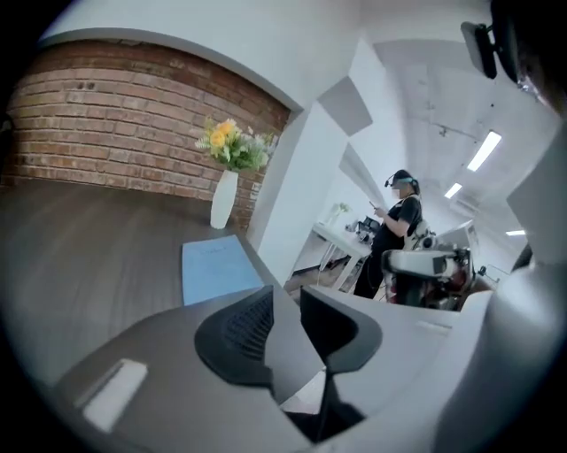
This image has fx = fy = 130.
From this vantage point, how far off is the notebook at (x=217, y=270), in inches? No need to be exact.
11
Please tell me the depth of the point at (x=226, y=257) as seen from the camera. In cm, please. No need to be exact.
34
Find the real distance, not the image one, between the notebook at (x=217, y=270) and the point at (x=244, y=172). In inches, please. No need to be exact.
24
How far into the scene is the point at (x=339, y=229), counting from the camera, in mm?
1444
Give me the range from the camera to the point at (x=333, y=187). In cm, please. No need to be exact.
132
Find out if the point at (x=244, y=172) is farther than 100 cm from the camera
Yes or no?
No
